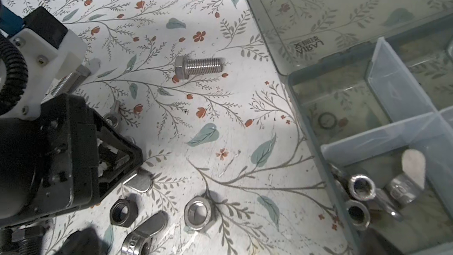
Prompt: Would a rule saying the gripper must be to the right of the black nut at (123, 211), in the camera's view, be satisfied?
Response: yes

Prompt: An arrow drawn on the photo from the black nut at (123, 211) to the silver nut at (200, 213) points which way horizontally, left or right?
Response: right

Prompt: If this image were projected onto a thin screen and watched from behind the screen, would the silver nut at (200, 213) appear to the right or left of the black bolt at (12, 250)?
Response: left

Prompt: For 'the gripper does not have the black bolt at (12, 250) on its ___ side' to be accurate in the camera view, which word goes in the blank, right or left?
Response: right

